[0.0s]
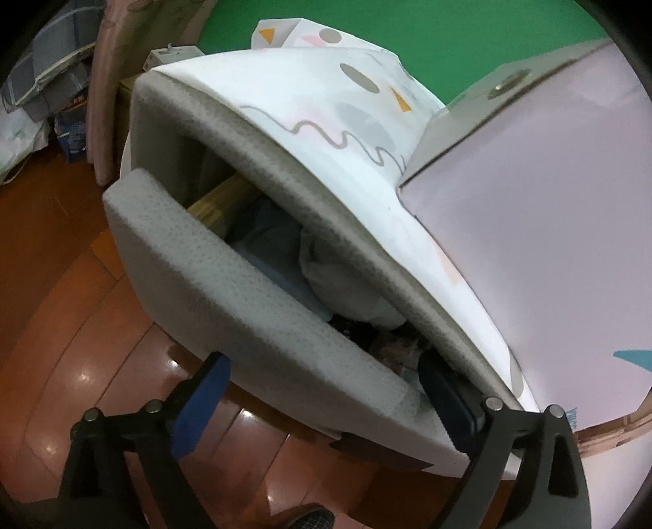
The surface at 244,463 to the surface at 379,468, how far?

5.5 inches

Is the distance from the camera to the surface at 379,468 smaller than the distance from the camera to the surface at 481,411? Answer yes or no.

No

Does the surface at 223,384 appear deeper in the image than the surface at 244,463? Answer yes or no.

No

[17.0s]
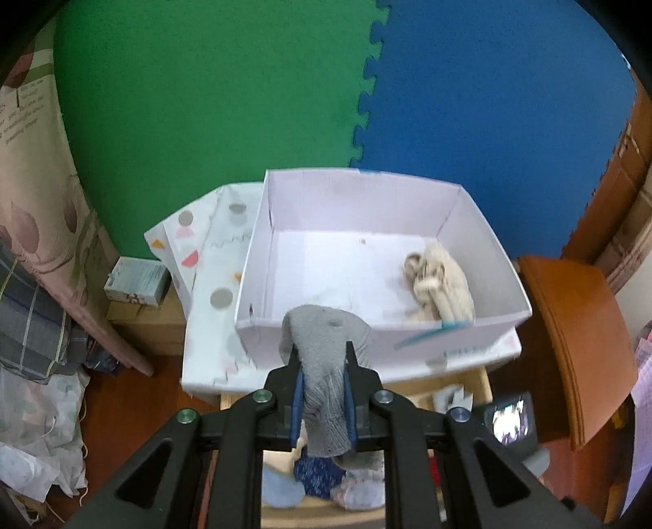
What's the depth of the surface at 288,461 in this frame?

12.5 inches

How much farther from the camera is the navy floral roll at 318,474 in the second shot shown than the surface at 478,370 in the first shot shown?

8.0 inches

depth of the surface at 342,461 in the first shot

7.3 inches

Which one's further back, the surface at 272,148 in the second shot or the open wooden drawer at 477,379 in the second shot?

The surface at 272,148 in the second shot

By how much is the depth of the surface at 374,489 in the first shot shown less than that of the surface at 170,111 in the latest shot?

6.4 inches

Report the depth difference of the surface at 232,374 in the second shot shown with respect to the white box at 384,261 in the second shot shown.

-4.5 inches

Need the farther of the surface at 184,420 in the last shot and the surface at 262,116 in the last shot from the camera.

The surface at 262,116 in the last shot

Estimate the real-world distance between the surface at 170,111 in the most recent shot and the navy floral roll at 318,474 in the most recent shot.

27.0 inches

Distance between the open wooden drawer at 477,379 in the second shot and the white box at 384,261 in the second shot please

10.5 inches

